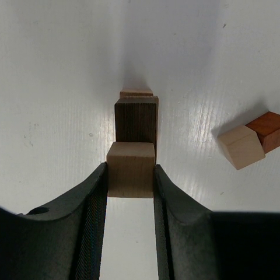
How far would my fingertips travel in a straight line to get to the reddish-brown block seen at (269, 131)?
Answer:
135 millimetres away.
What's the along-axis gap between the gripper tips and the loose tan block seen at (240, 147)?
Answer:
About 53 millimetres, forward only.
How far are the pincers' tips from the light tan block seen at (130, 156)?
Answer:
It's 13 millimetres.
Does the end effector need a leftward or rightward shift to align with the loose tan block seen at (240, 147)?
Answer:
I'd say right.
